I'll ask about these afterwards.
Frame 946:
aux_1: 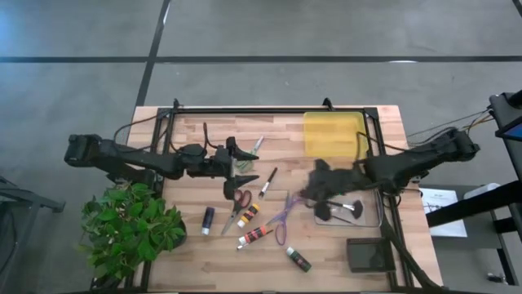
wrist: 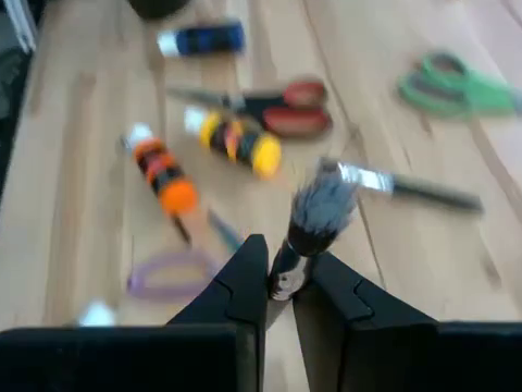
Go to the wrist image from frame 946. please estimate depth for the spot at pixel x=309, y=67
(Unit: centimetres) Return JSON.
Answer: {"result_cm": 39.7}
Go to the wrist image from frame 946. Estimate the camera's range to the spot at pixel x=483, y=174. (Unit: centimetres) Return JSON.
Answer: {"result_cm": 31.3}
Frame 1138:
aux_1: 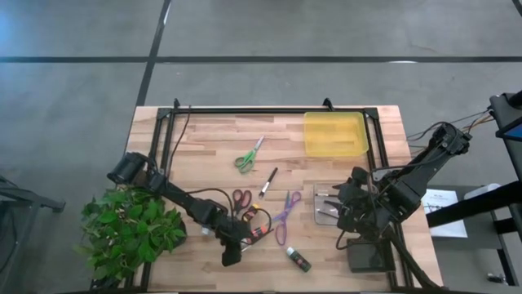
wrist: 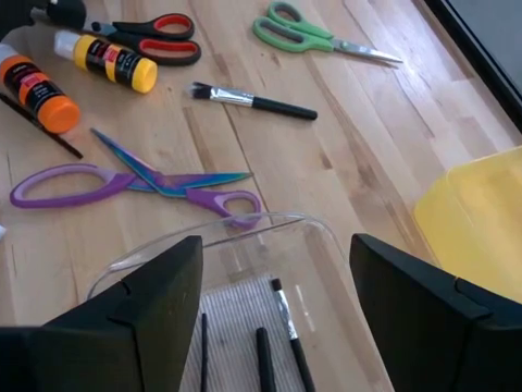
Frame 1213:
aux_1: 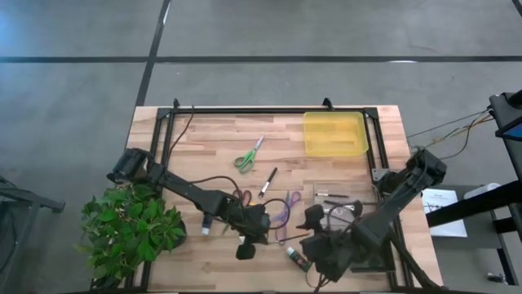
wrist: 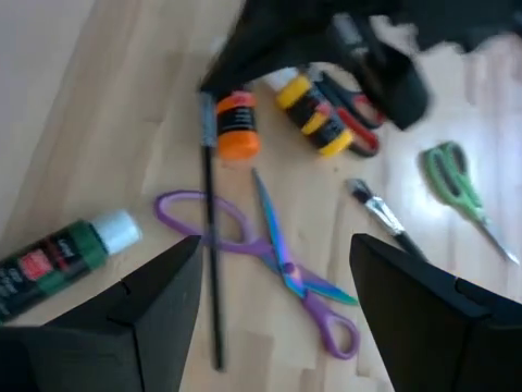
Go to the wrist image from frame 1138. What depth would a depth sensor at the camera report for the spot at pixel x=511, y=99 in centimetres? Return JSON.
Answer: {"result_cm": 45.8}
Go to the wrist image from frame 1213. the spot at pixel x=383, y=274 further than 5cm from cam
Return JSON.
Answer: {"result": true}
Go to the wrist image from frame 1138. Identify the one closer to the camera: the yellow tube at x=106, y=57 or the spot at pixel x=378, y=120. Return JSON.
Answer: {"result": "yellow tube at x=106, y=57"}
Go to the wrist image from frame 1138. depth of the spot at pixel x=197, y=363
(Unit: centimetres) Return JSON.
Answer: {"result_cm": 27.6}
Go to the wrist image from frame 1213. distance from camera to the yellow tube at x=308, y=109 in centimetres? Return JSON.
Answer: {"result_cm": 31.5}
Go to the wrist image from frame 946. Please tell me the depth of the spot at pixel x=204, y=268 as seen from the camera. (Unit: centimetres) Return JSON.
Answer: {"result_cm": 30.8}
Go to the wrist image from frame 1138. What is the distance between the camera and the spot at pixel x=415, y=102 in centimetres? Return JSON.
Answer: {"result_cm": 44.2}
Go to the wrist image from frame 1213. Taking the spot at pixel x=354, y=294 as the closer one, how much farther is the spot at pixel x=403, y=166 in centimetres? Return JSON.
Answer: {"result_cm": 7.0}
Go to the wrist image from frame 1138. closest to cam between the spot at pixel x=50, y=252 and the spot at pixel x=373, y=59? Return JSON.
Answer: {"result": "spot at pixel x=50, y=252"}
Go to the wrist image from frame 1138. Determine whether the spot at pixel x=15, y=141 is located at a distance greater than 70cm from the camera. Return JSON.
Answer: {"result": false}
